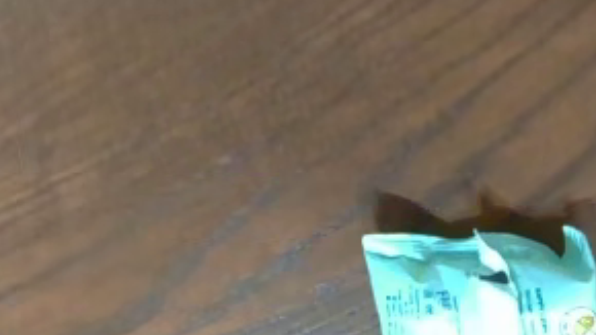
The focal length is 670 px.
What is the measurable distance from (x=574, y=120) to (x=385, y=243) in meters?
0.080

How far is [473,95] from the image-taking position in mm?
248

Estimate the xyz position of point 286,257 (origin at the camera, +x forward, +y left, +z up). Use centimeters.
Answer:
(26.5, 0.5, -3.5)

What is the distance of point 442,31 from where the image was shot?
25.1 centimetres

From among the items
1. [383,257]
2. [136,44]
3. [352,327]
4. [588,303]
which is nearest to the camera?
[588,303]

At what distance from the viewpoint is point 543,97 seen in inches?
9.55

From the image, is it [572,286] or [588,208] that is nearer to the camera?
[572,286]

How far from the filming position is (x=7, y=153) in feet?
0.969

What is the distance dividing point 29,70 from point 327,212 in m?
0.148

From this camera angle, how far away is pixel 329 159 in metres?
0.261

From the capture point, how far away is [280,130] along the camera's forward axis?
0.872ft

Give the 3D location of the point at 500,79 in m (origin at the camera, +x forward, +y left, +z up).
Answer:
(0.246, -0.074, 0.033)

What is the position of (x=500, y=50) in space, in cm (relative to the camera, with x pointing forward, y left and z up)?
(24.6, -7.4, 4.3)

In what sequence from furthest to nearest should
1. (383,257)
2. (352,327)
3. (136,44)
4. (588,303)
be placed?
(136,44)
(352,327)
(383,257)
(588,303)

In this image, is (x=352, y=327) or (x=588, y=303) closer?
(x=588, y=303)

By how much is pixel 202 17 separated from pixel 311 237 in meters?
0.100

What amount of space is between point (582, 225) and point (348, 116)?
9.3 centimetres

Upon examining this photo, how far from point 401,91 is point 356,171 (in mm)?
35

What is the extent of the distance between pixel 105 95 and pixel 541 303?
18.9cm

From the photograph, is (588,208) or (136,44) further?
(136,44)

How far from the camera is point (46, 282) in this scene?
29.1 centimetres

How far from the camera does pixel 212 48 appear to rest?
0.894 ft

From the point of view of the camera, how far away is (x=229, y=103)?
0.888 feet
